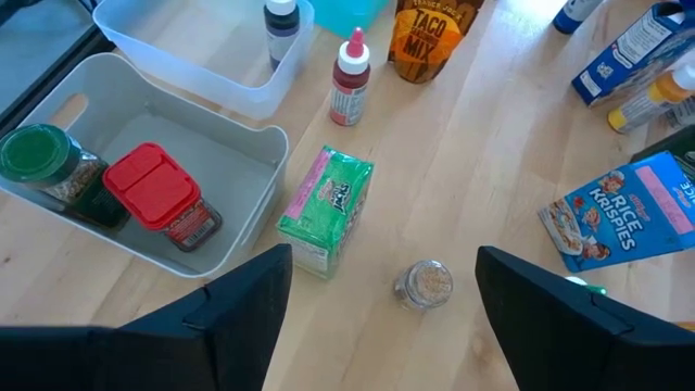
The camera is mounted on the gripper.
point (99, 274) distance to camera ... 0.31 m
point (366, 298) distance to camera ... 0.33 m
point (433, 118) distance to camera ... 0.41 m
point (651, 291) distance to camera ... 0.37 m
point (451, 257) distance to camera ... 0.36 m
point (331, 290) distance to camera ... 0.33 m
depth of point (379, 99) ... 0.41 m
